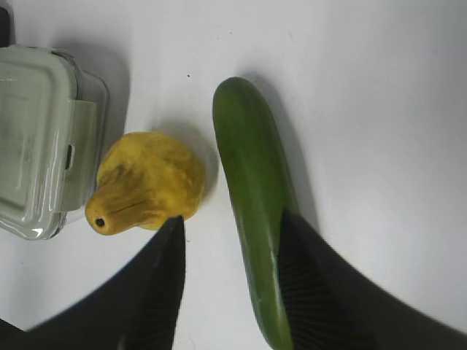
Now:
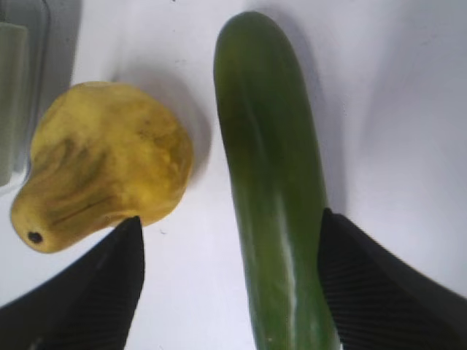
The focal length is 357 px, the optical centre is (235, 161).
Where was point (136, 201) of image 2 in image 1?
[164, 204]
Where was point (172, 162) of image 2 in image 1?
[187, 178]
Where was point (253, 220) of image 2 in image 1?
[242, 212]
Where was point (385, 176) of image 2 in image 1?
[340, 178]
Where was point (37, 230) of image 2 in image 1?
[101, 217]
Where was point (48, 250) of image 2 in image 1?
[107, 232]
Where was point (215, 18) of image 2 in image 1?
[215, 84]
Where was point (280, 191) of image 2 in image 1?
[257, 189]
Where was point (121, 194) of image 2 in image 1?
[153, 198]
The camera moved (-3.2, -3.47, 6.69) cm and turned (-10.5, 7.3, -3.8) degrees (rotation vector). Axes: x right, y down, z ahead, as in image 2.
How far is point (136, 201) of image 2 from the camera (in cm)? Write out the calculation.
Same point in image 1: (164, 204)
Lens distortion: small
Corrected for the turn = (164, 204) rotated by (10.5, -7.3, 3.8) degrees = (115, 132)
Disparity in y = 132 - 201 = -69 px
Pixels from centre = 132 - 161 = -29 px
Depth = (focal length * move down - pixels from centre * move ahead) / disparity = (357 * (-3.47) - (-29) * 6.69) / (-69) = (-1238.79 - (-194.01)) / (-69) = -1044.78 / (-69) = 15.1 cm
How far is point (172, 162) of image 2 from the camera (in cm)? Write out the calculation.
Same point in image 1: (187, 178)
Lens distortion: small
Corrected for the turn = (187, 178) rotated by (10.5, -7.3, 3.8) degrees = (140, 107)
Disparity in y = 107 - 162 = -55 px
Pixels from centre = 107 - 161 = -54 px
Depth = (focal length * move down - pixels from centre * move ahead) / disparity = (357 * (-3.47) - (-54) * 6.69) / (-55) = (-1238.79 - (-361.26)) / (-55) = -877.53 / (-55) = 16.0 cm
